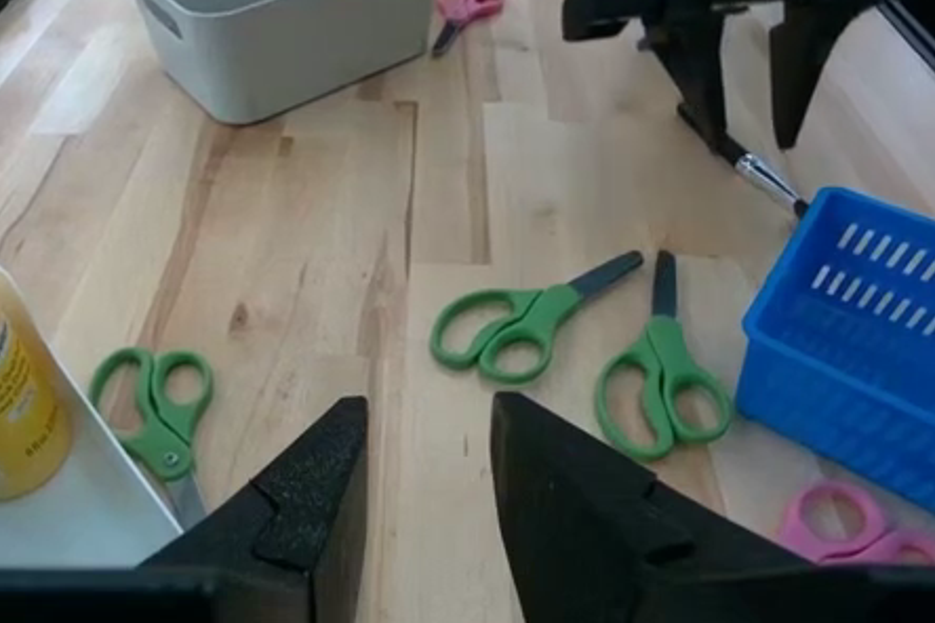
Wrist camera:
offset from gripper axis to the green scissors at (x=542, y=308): 0.074 metres right; 0.061 metres down.
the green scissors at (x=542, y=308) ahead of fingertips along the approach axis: 0.216 metres.
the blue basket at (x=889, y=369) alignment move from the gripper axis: 0.230 metres right; 0.080 metres down.
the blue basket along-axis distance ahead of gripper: 0.186 metres.
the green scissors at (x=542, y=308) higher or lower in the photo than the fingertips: Higher.
